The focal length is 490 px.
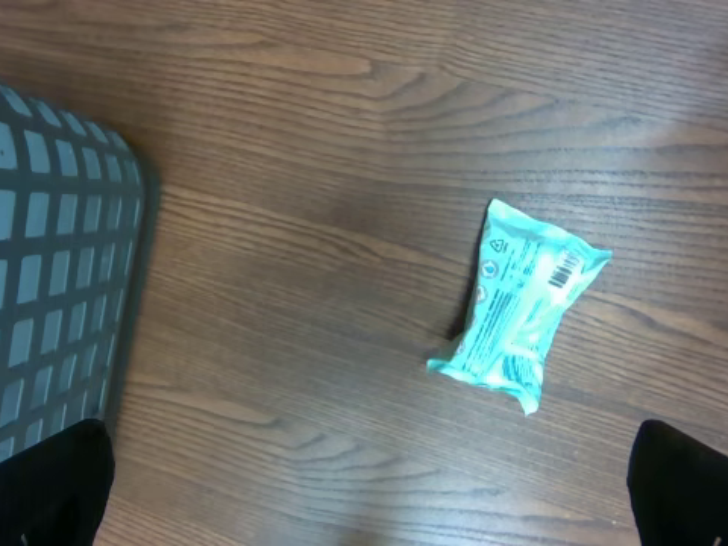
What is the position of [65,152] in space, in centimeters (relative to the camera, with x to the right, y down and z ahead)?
(-16.6, -6.7, 27.1)

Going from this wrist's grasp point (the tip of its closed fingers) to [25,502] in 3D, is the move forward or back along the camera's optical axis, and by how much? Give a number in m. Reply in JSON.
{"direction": "back", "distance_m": 0.022}

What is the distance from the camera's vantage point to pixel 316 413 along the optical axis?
0.39 m

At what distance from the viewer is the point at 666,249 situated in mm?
333

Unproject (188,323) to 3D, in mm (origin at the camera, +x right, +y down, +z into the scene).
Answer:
(-145, 42, 407)

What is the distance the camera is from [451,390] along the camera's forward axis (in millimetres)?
372

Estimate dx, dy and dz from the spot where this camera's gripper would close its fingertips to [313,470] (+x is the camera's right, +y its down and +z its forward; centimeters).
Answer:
(-4.0, 12.8, 30.6)

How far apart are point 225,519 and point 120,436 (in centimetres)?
11.9

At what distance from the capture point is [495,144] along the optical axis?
346 millimetres

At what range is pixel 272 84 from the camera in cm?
37.1

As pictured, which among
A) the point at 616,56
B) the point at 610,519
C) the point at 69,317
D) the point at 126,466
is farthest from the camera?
the point at 126,466

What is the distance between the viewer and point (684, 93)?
321 mm

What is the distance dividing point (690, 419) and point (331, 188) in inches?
11.97

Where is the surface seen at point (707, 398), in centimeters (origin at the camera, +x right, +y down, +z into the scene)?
(23.8, 8.7, 33.9)

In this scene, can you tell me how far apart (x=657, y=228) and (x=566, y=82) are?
0.382 ft

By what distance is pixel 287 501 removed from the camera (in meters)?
0.41

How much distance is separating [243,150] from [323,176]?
0.07m

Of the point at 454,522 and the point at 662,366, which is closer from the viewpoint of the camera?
the point at 662,366

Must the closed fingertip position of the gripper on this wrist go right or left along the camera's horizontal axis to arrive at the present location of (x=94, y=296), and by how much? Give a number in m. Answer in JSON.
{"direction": "left", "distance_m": 0.177}

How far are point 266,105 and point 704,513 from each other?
0.36 meters

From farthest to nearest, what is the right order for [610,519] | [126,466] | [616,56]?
[126,466], [610,519], [616,56]

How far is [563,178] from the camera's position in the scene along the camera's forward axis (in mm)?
340

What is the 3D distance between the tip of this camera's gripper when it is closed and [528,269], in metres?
0.26

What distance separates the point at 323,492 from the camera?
1.316 ft

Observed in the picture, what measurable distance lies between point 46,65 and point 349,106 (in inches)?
10.31

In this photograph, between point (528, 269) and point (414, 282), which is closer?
point (528, 269)

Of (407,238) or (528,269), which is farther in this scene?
(407,238)
